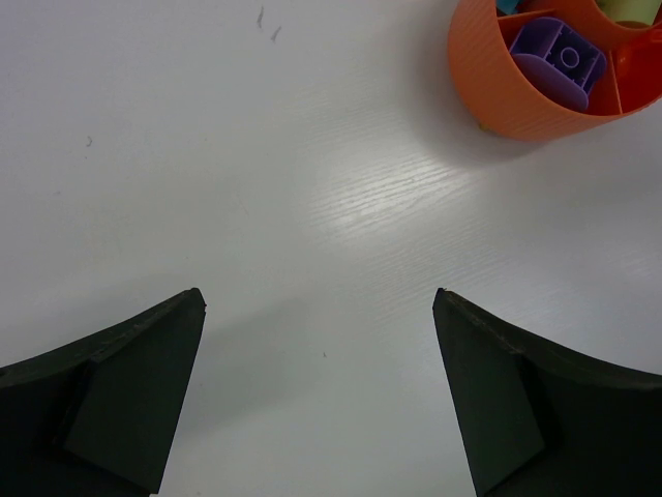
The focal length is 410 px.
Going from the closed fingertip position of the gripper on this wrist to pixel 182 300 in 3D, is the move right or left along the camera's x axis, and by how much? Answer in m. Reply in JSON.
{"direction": "left", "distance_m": 0.043}

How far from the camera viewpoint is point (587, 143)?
0.36 meters

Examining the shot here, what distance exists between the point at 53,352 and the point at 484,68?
0.937ft

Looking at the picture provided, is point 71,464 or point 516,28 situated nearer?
point 71,464

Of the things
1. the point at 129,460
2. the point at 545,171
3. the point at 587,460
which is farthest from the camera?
the point at 545,171

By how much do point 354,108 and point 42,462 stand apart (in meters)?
0.31

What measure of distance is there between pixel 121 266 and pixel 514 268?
322 mm

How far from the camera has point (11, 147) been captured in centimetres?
29.6

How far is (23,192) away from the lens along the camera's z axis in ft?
0.97

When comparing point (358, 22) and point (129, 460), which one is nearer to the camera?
point (129, 460)

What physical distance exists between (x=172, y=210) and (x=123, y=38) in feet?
0.44

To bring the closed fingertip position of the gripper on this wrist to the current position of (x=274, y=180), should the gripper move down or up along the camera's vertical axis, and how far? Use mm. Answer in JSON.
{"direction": "up", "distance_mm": 73}

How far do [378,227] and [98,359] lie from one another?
26.6 cm

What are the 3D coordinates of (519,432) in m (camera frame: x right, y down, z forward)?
(0.037, 0.037, 0.081)

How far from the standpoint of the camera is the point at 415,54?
336 mm

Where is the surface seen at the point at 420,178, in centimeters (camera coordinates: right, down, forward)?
(7.2, -5.9, 33.9)

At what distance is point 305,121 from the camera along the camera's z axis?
1.066 feet

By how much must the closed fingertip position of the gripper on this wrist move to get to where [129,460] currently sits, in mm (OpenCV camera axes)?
(-43, 33, -52)

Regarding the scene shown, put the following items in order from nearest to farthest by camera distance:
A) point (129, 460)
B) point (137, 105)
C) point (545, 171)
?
1. point (129, 460)
2. point (137, 105)
3. point (545, 171)

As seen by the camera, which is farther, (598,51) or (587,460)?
(598,51)

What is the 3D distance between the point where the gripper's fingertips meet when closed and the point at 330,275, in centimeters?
18.0

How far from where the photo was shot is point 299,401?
1.073ft

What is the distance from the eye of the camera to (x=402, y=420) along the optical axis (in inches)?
13.36

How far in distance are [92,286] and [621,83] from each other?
1.378ft

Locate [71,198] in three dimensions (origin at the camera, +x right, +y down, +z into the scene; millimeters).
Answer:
(-197, -38, 302)

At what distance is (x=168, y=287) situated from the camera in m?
0.31

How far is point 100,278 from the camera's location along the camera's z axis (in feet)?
1.00
